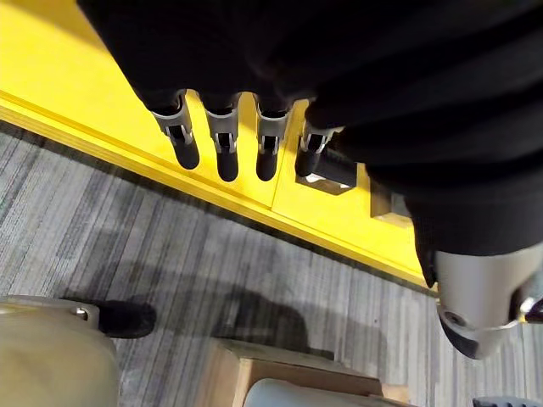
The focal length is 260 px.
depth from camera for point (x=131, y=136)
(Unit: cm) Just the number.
37.0
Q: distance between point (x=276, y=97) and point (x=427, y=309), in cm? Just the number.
105.9
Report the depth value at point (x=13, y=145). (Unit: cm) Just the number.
50.0
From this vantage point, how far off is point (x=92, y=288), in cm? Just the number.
50.7
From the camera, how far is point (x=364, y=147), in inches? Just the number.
2.5
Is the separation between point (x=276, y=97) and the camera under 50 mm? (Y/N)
N
